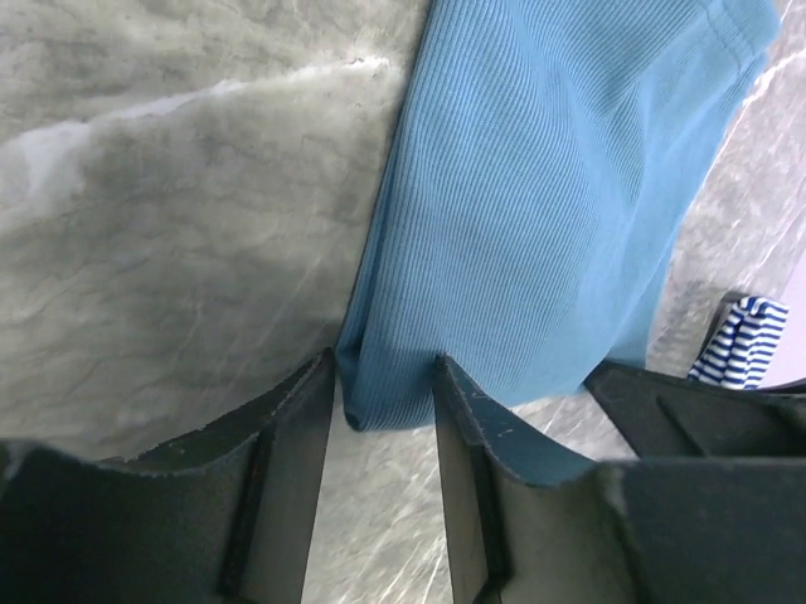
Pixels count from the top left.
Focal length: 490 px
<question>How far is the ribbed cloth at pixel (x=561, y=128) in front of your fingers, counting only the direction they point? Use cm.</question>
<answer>6.3 cm.</answer>
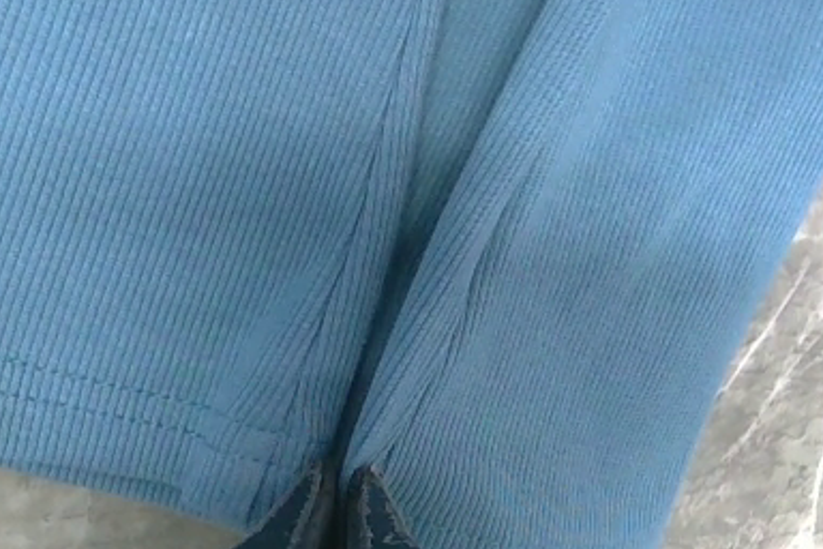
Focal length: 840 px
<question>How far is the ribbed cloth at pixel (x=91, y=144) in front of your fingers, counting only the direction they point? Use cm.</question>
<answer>2.9 cm.</answer>
